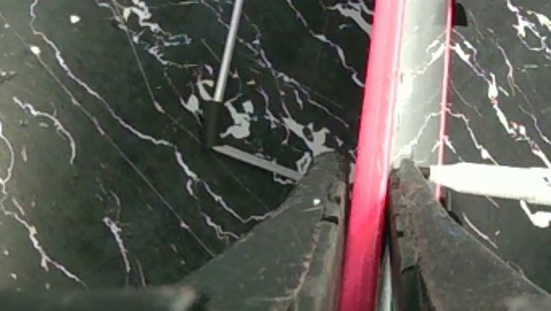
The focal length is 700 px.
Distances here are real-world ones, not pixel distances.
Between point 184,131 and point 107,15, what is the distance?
7.2cm

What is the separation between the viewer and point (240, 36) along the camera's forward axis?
1.355 ft

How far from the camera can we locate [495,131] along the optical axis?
511mm

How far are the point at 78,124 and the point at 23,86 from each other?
0.099 feet

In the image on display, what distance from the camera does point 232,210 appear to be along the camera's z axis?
38.2cm

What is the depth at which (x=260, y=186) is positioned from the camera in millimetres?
395

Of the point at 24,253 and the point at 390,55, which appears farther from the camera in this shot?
the point at 24,253

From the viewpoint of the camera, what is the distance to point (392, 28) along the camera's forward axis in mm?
135

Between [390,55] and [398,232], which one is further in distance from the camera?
[390,55]

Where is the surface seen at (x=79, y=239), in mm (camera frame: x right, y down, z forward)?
(-87, 37, 339)

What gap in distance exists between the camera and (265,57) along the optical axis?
41.9 centimetres

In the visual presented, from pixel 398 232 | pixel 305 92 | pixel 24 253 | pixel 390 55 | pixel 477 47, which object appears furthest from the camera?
pixel 477 47

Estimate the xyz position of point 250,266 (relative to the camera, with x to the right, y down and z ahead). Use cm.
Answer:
(-0.3, 1.3, 8.8)

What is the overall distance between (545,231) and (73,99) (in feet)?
1.143

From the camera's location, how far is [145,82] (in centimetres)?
37.5

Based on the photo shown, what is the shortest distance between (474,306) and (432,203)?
0.038m

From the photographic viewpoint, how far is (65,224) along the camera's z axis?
337 mm
